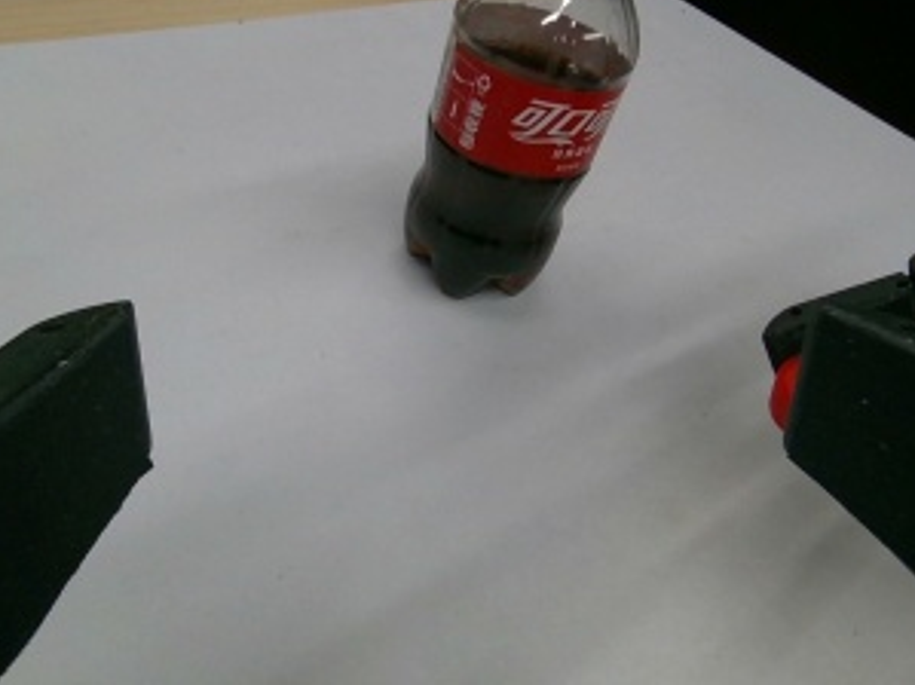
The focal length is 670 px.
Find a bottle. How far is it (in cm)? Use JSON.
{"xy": [543, 50], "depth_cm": 19.8}
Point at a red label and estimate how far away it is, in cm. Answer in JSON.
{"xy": [524, 126], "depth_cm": 21.0}
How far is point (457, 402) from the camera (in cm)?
23.7
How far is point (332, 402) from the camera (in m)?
0.227
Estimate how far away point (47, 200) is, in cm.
26.4
